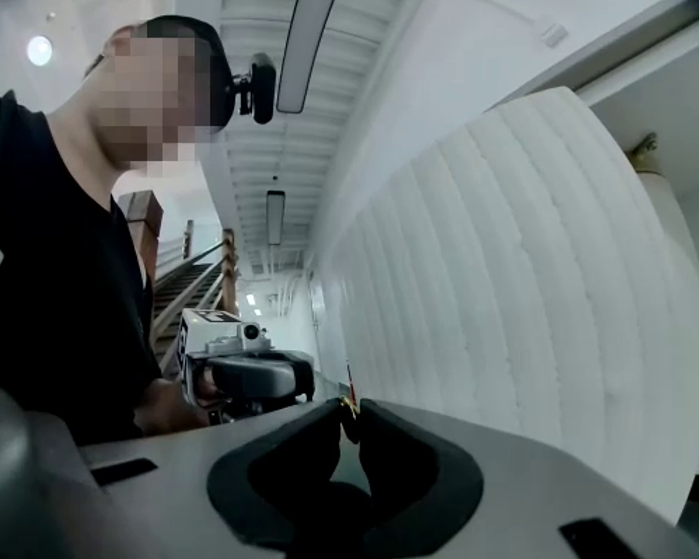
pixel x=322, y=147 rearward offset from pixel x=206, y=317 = 1.91 meters.
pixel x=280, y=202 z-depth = 2.39 meters.
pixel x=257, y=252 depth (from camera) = 3.86 meters.
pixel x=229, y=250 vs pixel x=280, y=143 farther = Pixel x=229, y=250.
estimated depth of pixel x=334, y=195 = 2.29 meters.
